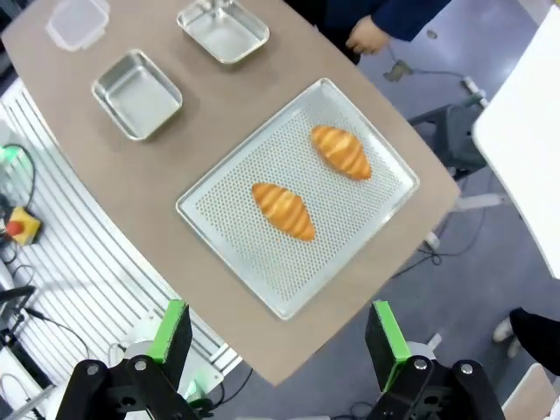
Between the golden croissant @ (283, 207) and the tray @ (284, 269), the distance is 122 mm.
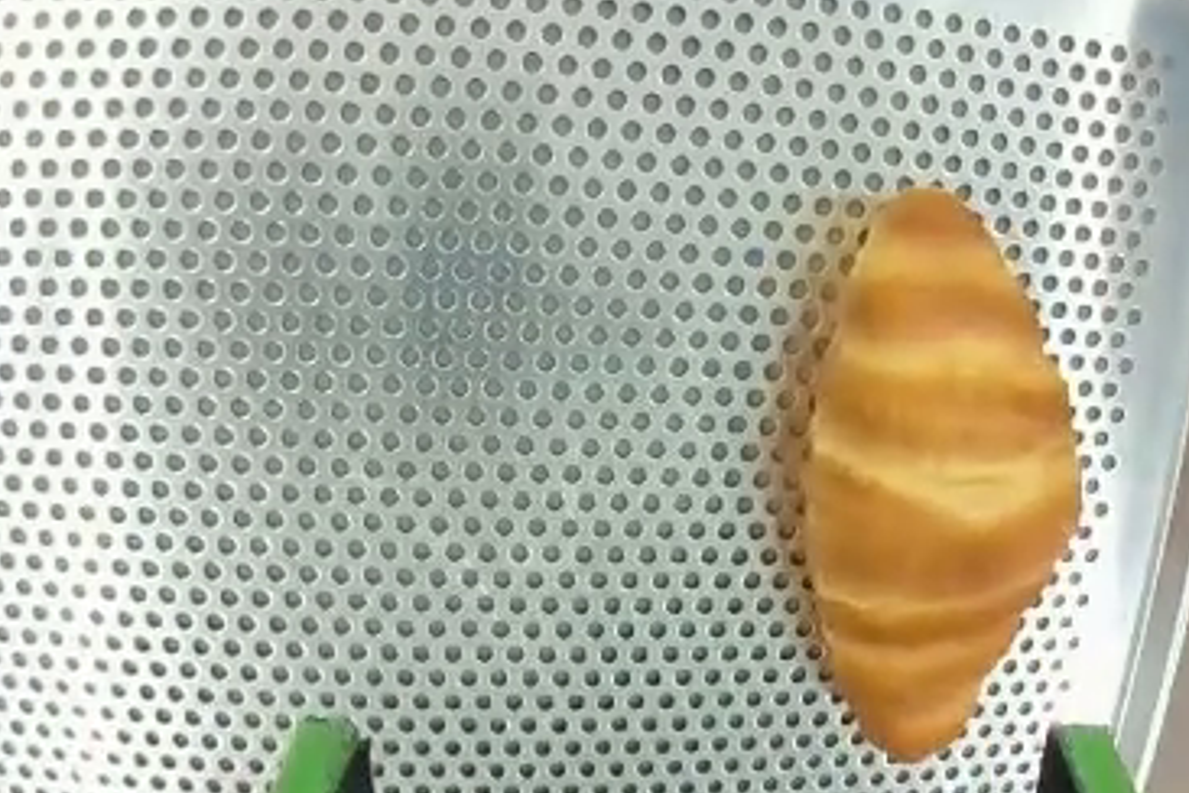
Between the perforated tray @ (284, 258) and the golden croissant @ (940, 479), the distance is 158 mm.
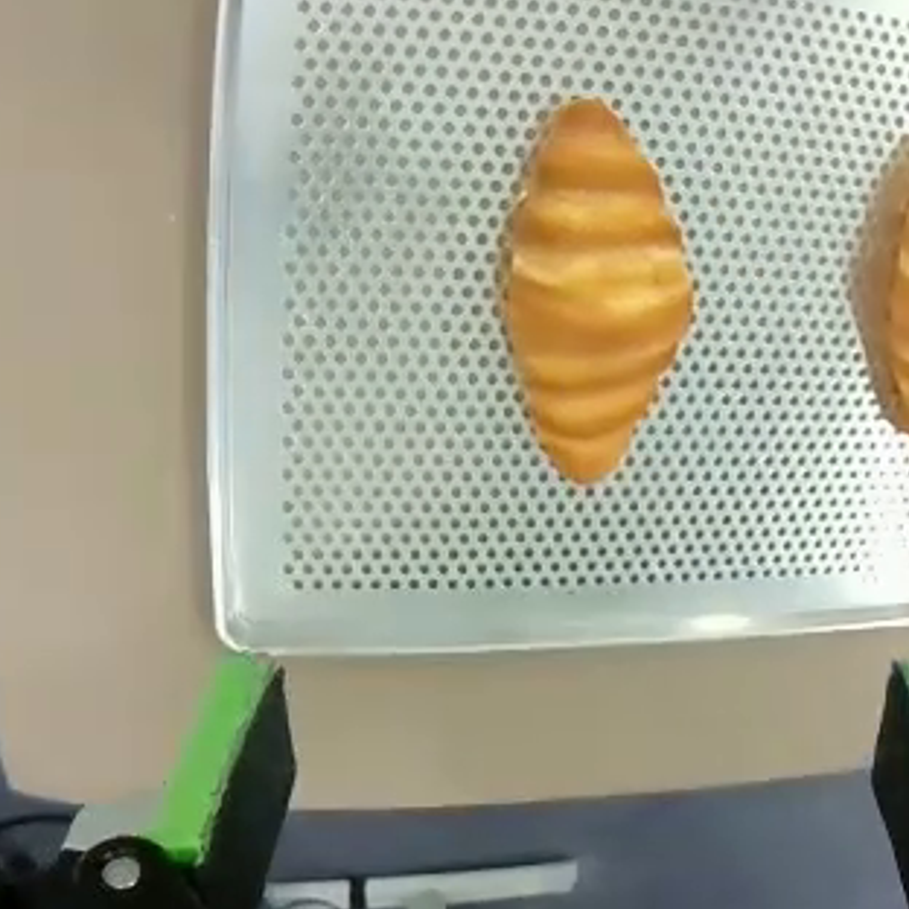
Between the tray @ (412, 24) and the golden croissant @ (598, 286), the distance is 121 mm.
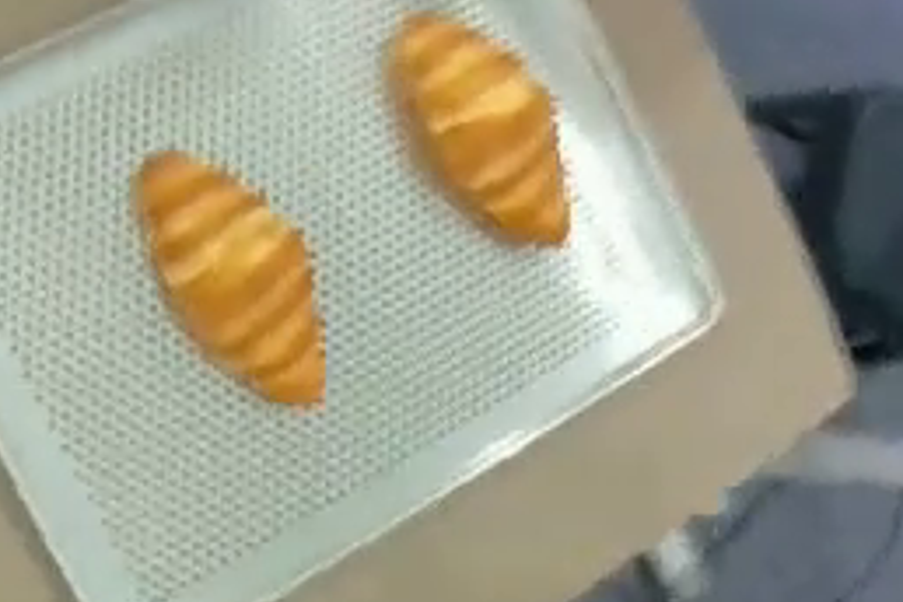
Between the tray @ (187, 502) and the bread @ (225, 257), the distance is 129 mm.
